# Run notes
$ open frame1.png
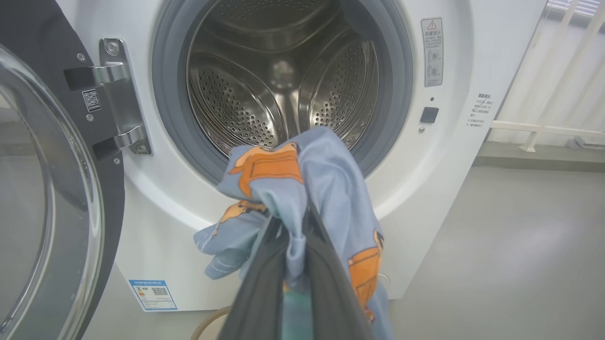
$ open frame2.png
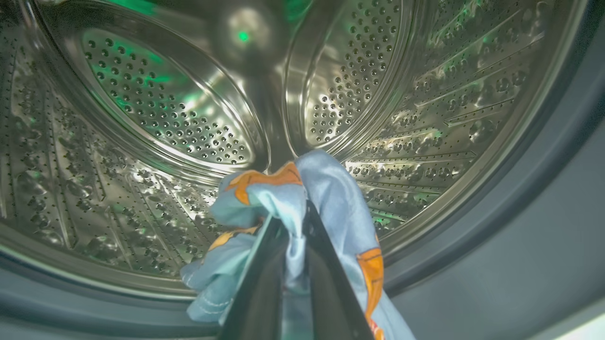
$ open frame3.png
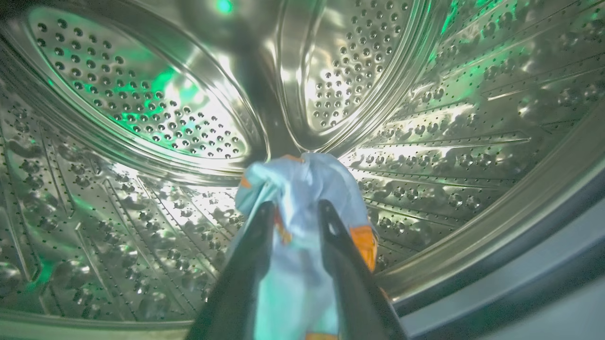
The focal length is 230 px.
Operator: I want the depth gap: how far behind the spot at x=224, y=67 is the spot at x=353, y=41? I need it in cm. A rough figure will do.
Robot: Approx. 4 centimetres
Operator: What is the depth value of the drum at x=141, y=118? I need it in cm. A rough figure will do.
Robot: Approx. 31 centimetres
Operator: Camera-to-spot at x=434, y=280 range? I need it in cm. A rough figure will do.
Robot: Approx. 13 centimetres
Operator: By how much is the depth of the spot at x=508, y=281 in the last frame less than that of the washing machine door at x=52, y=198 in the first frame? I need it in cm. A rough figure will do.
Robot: 7 centimetres
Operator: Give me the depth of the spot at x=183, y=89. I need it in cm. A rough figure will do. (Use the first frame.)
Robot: Approx. 28 centimetres
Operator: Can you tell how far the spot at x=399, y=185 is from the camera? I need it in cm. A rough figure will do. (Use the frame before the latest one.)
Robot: Approx. 32 centimetres
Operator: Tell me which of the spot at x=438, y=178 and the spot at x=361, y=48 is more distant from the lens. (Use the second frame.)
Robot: The spot at x=361, y=48
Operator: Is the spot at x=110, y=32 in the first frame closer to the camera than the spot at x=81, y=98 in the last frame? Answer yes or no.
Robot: Yes
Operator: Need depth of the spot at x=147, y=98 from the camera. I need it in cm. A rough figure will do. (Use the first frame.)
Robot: Approx. 27 centimetres
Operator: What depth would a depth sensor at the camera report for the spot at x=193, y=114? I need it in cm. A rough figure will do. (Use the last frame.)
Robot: Approx. 32 centimetres
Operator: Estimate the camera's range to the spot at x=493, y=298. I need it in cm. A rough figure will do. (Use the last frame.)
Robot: Approx. 11 centimetres
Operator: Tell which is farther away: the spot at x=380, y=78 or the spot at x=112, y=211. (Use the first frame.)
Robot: The spot at x=380, y=78
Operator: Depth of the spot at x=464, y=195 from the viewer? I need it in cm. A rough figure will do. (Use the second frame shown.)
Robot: Approx. 15 centimetres
